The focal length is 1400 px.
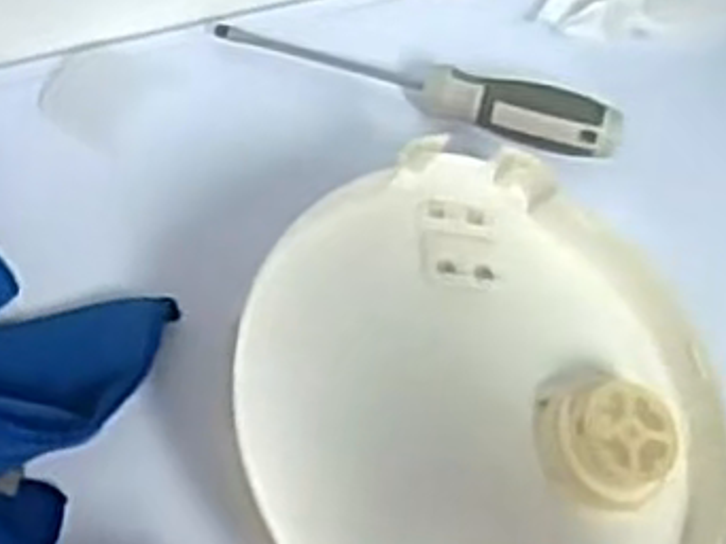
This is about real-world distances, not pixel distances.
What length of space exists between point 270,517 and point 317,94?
23.7 centimetres

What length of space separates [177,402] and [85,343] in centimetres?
4.7

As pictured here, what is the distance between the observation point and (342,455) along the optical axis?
520mm

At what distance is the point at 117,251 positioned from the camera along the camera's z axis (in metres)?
0.60

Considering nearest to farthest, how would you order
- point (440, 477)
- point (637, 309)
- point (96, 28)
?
point (440, 477) < point (637, 309) < point (96, 28)

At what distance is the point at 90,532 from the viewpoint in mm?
552

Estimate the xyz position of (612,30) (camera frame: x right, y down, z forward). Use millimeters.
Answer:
(114, -111, 664)

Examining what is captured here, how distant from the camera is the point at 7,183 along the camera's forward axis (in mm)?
604

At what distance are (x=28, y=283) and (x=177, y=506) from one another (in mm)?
113

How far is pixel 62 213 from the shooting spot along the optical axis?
60.6 cm

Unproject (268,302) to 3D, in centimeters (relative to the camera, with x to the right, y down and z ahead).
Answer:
(-3.4, 1.1, 51.1)

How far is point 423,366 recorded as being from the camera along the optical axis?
55.2 cm

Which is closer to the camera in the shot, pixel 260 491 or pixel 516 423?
pixel 260 491

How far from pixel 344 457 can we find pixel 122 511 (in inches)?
4.00

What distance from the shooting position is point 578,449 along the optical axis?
0.55 m

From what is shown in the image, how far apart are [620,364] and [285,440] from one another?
0.537 ft

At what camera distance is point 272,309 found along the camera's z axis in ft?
1.68

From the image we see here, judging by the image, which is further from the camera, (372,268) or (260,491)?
(372,268)

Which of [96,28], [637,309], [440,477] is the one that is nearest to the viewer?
[440,477]

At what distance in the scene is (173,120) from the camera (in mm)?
639

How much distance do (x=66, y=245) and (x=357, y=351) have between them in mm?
147

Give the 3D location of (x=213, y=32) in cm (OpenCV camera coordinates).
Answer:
(-7.0, -11.3, 65.5)

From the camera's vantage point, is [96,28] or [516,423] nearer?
[516,423]
